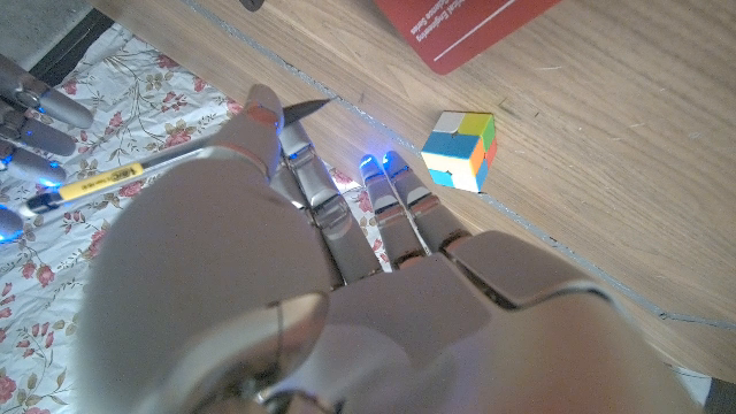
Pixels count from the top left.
Of the surface at (77, 250) and the surface at (306, 155), the one with the larger depth is the surface at (77, 250).
Between the surface at (526, 183) and the surface at (451, 82), the greater distance from the camera belongs to the surface at (526, 183).
The camera's distance to the surface at (499, 35) comes out to 13.7 centimetres.
Looking at the surface at (572, 52) and the surface at (485, 55), the camera sits closer to the surface at (572, 52).
